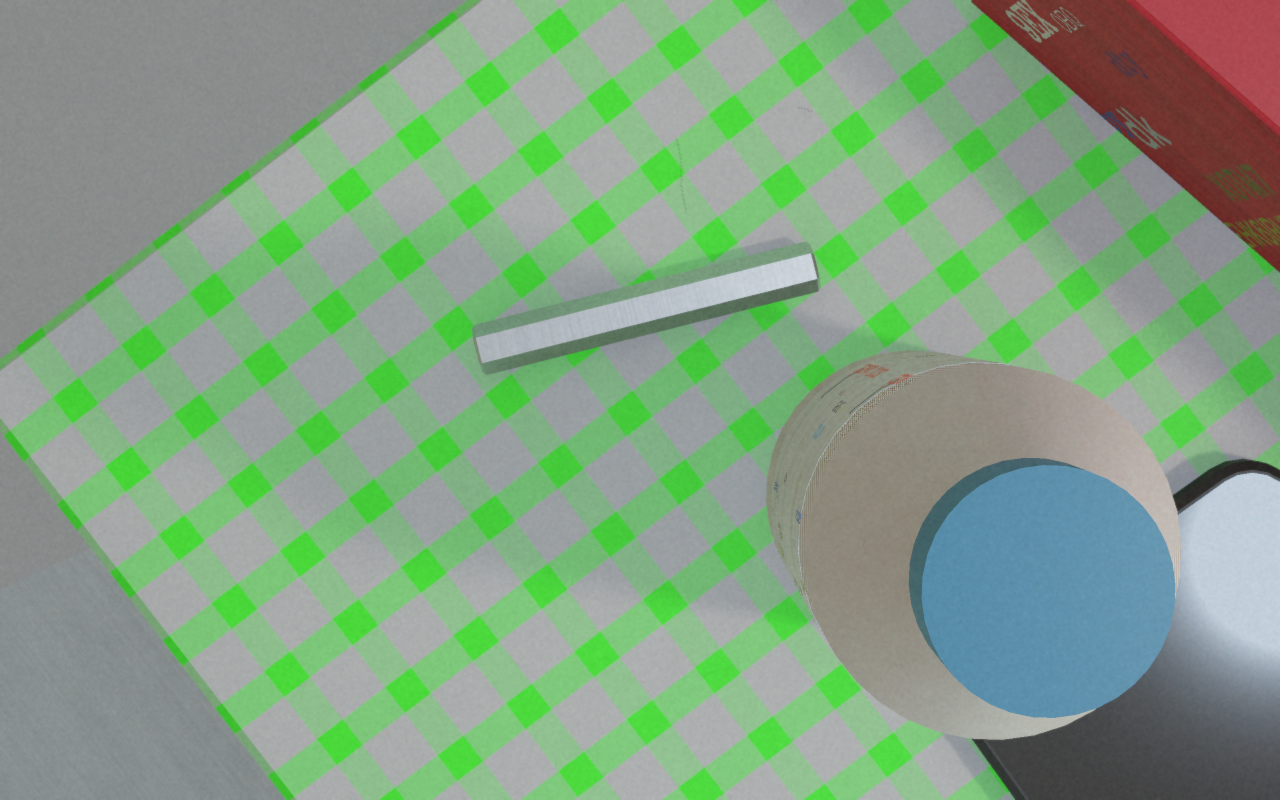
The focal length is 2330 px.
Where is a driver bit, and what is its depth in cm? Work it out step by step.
Position in the image: (646, 308)
Opposite edges: (476, 351), (816, 265)
Span in the image = √((816 - 476)² + (351 - 265)²) = 351 px
Actual span ≈ 6.1 cm
Distance from the camera = focal length × actual span / span in the image = 2330 × 6.1 / 351 = 40.5 cm
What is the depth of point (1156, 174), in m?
0.410
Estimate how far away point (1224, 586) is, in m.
0.405
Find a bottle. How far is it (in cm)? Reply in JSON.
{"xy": [976, 540], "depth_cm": 27.4}
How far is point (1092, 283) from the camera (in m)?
0.411
